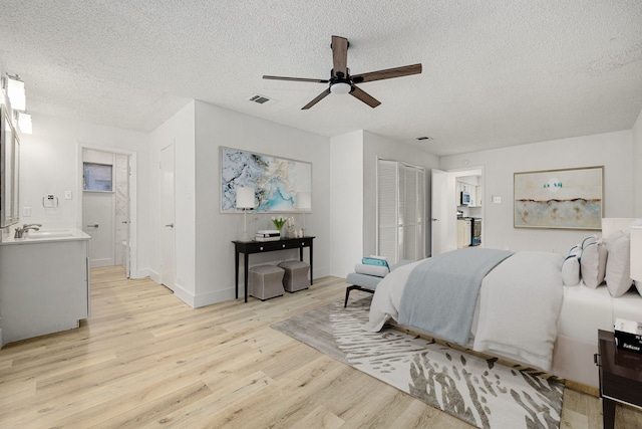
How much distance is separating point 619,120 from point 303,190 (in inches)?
194

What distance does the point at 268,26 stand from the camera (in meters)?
2.13

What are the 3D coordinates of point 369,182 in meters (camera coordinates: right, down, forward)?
(0.85, -0.56, 5.01)

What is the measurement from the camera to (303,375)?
2.08m

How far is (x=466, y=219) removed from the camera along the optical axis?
352 inches

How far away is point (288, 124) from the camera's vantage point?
4.53 metres

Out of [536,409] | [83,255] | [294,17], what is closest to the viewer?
[536,409]

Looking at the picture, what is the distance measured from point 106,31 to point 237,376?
2.78 metres

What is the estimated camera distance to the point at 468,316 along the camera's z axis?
83.4 inches

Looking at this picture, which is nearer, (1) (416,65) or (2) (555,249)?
(1) (416,65)

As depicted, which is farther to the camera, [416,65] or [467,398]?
[416,65]

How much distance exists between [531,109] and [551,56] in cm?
150

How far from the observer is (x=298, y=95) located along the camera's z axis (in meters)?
3.41

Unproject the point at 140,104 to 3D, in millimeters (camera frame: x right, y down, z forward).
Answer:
(-2347, -1425, 3736)

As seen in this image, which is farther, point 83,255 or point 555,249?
point 555,249

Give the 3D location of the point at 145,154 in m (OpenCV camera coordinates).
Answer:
(-3.06, -1.05, 5.02)

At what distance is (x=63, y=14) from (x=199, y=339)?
8.96 ft

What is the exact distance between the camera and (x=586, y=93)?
132 inches

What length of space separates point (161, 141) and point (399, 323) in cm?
440

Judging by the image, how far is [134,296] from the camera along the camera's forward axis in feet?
13.0

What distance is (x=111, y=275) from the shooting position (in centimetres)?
513

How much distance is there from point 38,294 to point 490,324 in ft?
12.8

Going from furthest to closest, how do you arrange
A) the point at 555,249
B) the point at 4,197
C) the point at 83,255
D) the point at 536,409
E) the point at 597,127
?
the point at 555,249, the point at 597,127, the point at 83,255, the point at 4,197, the point at 536,409
